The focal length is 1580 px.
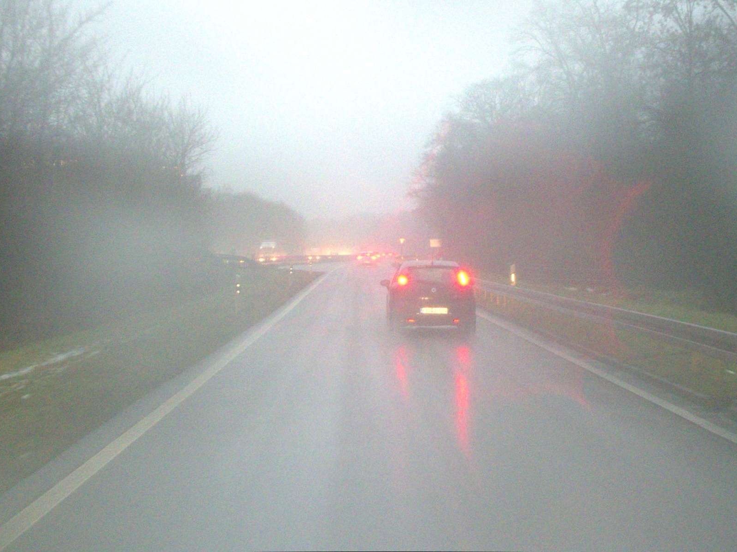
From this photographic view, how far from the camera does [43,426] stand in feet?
44.6

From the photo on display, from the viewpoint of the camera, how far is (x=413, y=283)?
29.3 m

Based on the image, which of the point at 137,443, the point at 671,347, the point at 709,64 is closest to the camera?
the point at 137,443

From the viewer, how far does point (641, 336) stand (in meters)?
26.4

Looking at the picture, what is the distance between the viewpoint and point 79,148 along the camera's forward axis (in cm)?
4296

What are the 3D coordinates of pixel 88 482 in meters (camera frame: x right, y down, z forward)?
(-1.88, 1.38, 10.62)

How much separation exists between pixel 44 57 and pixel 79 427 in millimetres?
25064

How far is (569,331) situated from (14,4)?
1533cm

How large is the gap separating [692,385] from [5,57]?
2261 centimetres

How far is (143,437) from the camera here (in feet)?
42.6

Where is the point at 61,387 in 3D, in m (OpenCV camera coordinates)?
(-3.42, 1.23, 17.61)

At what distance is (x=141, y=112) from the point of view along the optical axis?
2104 inches

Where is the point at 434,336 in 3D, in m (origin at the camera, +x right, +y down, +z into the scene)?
(1.23, 1.11, 29.16)

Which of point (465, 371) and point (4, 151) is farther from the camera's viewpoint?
point (4, 151)

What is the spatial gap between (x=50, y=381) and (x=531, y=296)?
75.2 ft

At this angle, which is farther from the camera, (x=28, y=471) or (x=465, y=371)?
(x=465, y=371)

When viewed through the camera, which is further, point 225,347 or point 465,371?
point 465,371

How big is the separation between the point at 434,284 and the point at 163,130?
25.6 meters

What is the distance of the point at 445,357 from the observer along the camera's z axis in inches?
1147

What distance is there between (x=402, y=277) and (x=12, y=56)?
1290 cm

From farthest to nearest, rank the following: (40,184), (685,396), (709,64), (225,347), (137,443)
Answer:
(709,64) > (40,184) > (225,347) > (685,396) > (137,443)

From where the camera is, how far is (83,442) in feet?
42.0

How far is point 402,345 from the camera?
95.6 feet
